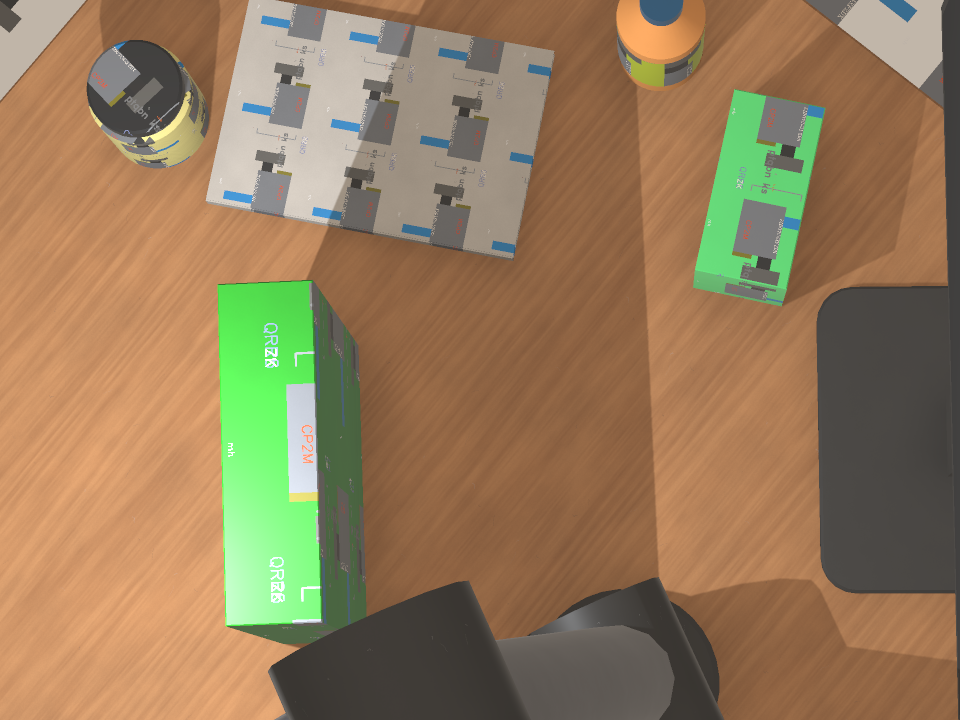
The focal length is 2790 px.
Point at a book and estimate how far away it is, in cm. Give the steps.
Location: (381, 128)
Endpoints: (228, 98), (533, 156)
Size in pixels = √((533 − 228)² + (156 − 98)²) = 310 px
Physical size ≈ 22.9 cm
Depth = focal length × physical size ÷ size in pixels = 2790 × 22.9 ÷ 310 = 206.1 cm
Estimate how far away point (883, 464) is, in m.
1.983
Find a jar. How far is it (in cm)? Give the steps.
Location: (147, 103)
Endpoints: (106, 134), (188, 73)
Size in pixels = √((188 − 106)² + (134 − 73)²) = 102 px
Physical size ≈ 7.2 cm
Depth = focal length × physical size ÷ size in pixels = 2790 × 7.2 ÷ 102 = 196.9 cm
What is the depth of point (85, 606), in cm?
201.1
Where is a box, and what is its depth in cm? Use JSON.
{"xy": [290, 463], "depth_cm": 172.9}
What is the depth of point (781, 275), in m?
1.939
